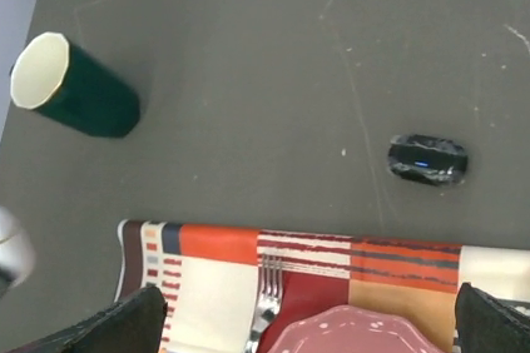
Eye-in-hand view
[INFO] nearer to end effector the dark green mug vs the fork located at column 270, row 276: fork
